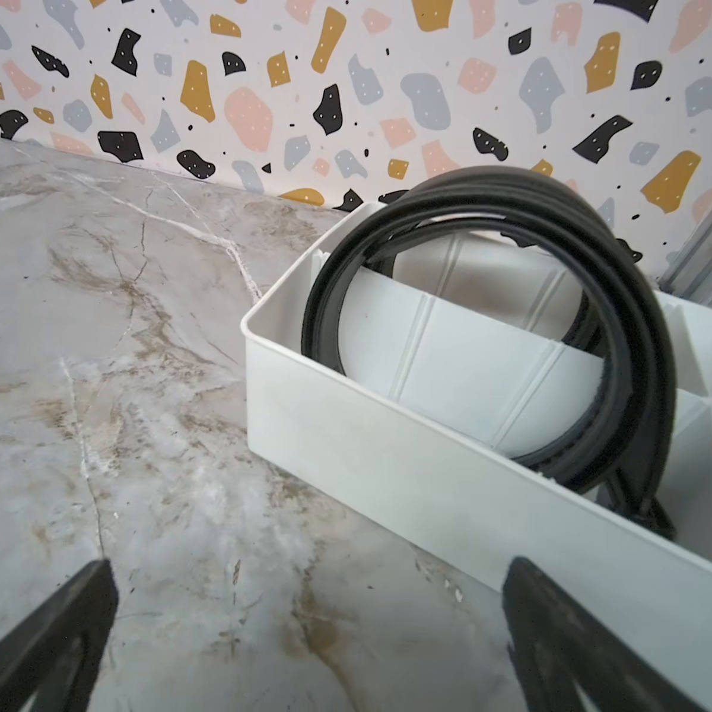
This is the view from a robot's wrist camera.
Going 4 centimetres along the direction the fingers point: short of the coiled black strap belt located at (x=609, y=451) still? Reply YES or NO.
YES
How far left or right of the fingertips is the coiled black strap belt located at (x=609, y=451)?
It's 11.8 centimetres to the right.
